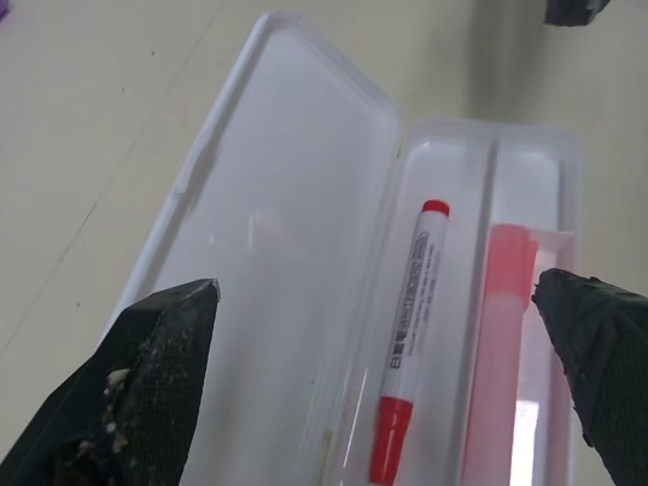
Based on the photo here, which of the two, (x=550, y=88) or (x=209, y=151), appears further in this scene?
(x=550, y=88)

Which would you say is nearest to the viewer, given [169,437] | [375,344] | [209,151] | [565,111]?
[169,437]

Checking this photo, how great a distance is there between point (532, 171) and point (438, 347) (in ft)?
0.356

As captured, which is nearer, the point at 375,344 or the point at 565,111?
the point at 375,344

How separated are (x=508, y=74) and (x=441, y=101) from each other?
4.6cm

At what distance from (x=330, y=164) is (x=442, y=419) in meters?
0.120

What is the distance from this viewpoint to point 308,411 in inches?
7.75

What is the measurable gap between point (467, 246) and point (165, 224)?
13.9 centimetres

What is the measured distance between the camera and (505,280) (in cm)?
20.3

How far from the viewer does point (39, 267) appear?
0.874 feet

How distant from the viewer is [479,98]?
27.7 cm

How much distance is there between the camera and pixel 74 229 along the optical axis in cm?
27.7

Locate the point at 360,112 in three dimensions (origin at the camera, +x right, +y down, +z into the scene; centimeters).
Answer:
(1.8, -6.4, 23.8)

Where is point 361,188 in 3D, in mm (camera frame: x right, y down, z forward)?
(18, -26, 234)

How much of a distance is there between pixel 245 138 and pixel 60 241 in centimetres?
15.0

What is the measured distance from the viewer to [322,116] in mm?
221

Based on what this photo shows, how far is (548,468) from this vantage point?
0.177m

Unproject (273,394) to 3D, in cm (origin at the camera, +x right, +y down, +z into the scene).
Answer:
(-2.0, 5.9, 18.5)

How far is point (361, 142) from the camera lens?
9.31 inches

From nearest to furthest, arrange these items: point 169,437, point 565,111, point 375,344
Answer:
point 169,437
point 375,344
point 565,111

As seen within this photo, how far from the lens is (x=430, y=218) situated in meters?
0.226

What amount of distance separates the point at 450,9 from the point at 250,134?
208 mm

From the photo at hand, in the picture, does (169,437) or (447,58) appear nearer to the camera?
(169,437)
